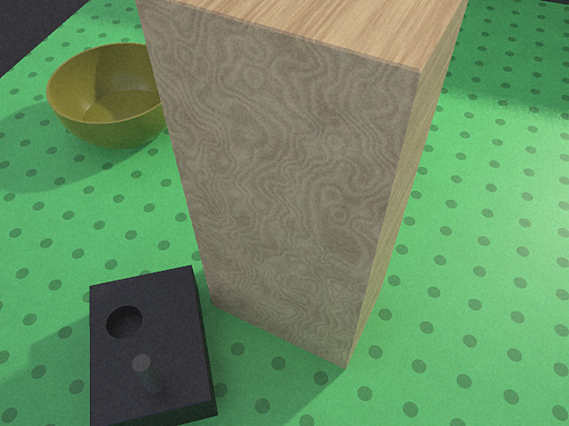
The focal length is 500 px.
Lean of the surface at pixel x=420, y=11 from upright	90°
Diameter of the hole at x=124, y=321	2.4 centimetres
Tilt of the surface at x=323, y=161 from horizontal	90°
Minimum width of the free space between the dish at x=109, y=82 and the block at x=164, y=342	14.8 centimetres
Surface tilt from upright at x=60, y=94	11°
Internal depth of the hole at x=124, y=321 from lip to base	1.4 centimetres
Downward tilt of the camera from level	52°
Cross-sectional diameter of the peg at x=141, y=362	1.0 centimetres
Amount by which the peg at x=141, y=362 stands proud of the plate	3.6 centimetres
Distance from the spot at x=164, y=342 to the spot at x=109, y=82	31.3 centimetres
